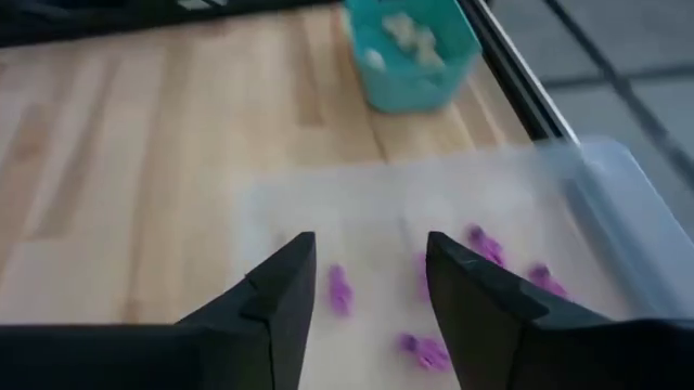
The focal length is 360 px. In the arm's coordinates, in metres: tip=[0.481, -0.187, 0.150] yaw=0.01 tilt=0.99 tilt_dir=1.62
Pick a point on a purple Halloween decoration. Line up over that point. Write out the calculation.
Purple Halloween decoration: pixel (341, 290)
Where the gripper would land: (373, 355)
Error right in the picture ≈ -0.021 m
Error up in the picture ≈ 0.041 m
Picture right, in the arm's axes = (cos(yaw), sin(yaw)) = (cos(0.01), sin(0.01)) = (1.000, 0.010)
Picture up, in the arm's axes = (-sin(yaw), cos(yaw)) = (-0.010, 1.000)
Move = error right × picture right + error up × picture up = -0.021 × (1.000, 0.010) + 0.041 × (-0.010, 1.000) = (-0.021, 0.041) m
Goal = tip + move = (0.481, -0.187) + (-0.021, 0.041) = (0.460, -0.146) m
Distance to move = √((-0.021)² + 0.041²) = 0.046 m
Lined up already (within 0.02 m)? 0.046 ≥ 0.02, so no
